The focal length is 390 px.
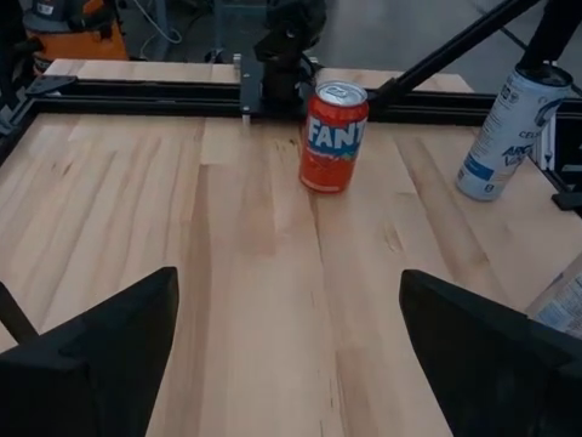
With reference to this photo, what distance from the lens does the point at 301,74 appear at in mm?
574

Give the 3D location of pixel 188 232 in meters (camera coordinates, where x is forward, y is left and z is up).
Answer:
(0.422, 0.112, -0.015)

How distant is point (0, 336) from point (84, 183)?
0.20m

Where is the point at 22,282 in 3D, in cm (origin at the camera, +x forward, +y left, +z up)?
(35.6, 25.7, -6.1)

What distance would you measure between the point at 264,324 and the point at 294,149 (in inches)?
10.91

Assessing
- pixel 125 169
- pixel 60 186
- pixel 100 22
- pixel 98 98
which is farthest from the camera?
pixel 100 22

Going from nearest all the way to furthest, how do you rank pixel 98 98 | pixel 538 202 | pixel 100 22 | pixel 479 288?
pixel 479 288 → pixel 538 202 → pixel 98 98 → pixel 100 22

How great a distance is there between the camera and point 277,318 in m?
0.36

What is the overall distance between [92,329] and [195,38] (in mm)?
3294

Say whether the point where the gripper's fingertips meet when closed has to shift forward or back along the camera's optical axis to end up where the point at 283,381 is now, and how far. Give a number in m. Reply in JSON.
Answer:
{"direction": "forward", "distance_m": 0.208}

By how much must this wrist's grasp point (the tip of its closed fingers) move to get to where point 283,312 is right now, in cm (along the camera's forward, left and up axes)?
(25.5, 1.1, -6.7)

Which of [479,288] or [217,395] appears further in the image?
[479,288]

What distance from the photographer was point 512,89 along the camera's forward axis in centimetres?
42.4

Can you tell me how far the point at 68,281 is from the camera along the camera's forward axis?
1.190ft

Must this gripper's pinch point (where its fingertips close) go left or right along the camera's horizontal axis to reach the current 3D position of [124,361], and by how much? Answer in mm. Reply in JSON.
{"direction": "left", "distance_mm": 31}

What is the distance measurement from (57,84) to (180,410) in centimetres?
53.4

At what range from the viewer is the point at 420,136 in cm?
60.7

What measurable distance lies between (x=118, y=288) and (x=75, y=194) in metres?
0.15

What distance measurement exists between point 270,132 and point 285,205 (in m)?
0.16

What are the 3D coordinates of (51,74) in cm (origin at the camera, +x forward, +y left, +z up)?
(63.9, 40.8, 24.5)

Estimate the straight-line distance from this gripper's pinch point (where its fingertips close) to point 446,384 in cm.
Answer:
4.2

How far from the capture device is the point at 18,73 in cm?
201.1

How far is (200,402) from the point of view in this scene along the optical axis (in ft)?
0.98

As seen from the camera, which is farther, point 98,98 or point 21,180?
point 98,98

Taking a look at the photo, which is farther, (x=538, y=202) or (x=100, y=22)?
(x=100, y=22)

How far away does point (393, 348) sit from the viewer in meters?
0.35

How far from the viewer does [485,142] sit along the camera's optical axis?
47.0 centimetres
